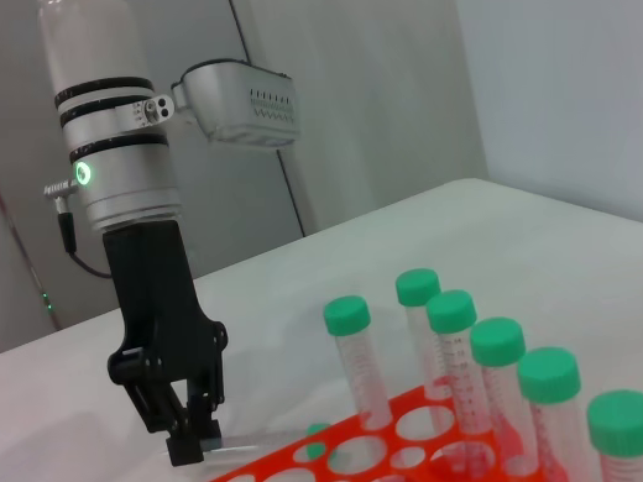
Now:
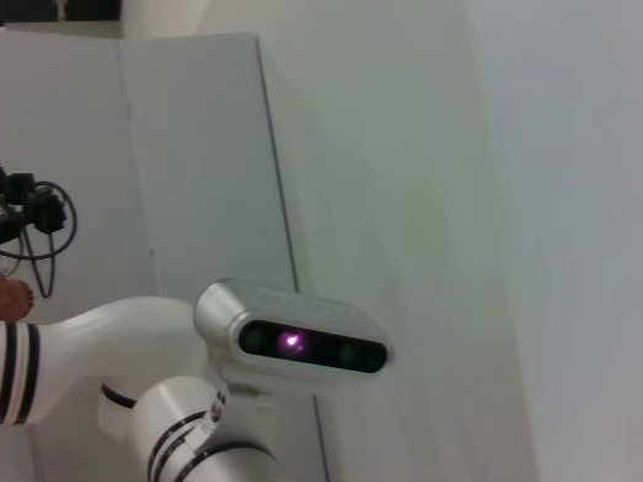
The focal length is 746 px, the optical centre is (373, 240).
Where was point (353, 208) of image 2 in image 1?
out of view
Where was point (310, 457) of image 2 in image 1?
[268, 159]
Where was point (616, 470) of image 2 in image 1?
[546, 87]
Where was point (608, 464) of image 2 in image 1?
[539, 83]
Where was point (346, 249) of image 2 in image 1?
out of view
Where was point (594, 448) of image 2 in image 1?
[525, 71]
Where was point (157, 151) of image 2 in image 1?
out of view
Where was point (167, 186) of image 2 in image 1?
out of view
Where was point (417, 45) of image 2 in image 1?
out of view
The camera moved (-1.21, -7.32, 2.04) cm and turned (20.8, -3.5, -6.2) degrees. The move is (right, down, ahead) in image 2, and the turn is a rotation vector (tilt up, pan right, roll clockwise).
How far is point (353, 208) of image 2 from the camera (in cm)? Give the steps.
Same point in image 1: out of view, so can't triangulate
Estimated depth: about 149.5 cm
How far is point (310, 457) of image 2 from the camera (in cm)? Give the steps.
Same point in image 1: (268, 159)
Lens distortion: small
With the camera's turn undone = (268, 159) rotated by (-20.8, 3.5, 6.2) degrees = (307, 425)
Parallax in y = 425 - 457 = -32 px
Pixels from centre = 425 - 240 = 185 px
Depth = (focal length * move down - pixels from centre * move ahead) / parallax = (746 * (-7.32) - 185 * 2.04) / (-32) = (-5460.72 - 377.4) / (-32) = -5838.12 / (-32) = 182.4 cm
